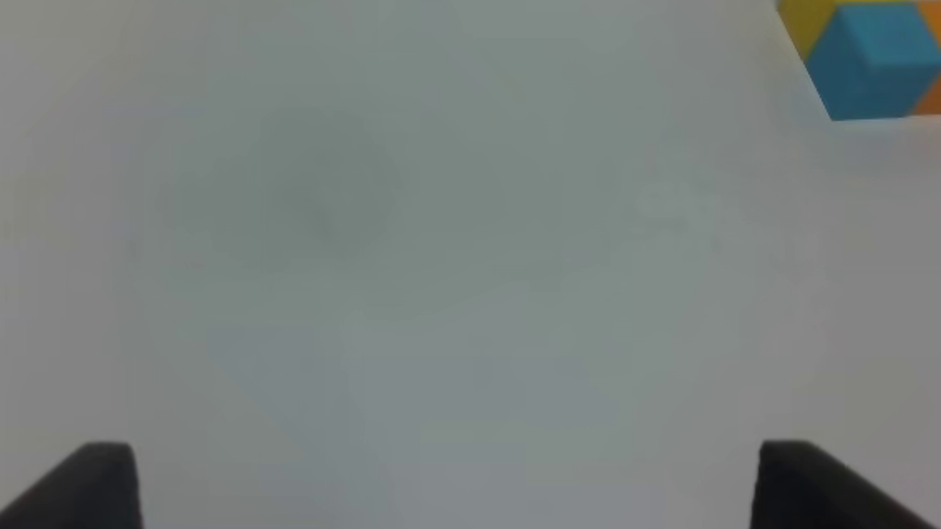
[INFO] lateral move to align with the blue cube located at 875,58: right by 198 millimetres
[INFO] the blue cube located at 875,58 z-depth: 453 millimetres
